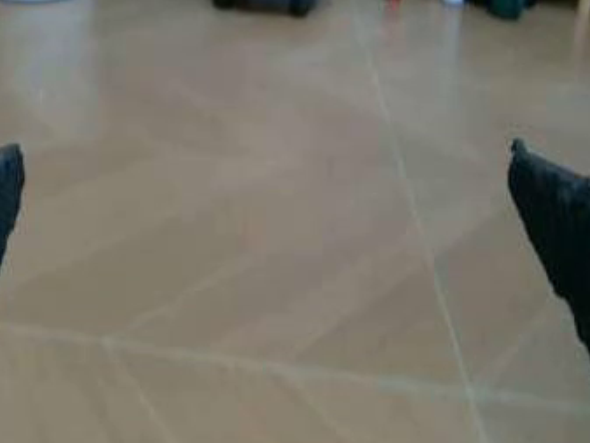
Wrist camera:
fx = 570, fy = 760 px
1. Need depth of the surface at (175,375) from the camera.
Depth: 62.2 centimetres.
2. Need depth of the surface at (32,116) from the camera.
Depth: 103.9 centimetres.
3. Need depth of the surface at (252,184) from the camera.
Depth: 93.3 centimetres.
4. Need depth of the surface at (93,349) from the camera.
Depth: 63.3 centimetres.
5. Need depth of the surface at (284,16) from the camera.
Depth: 164.7 centimetres.
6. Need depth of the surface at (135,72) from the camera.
Depth: 124.5 centimetres.
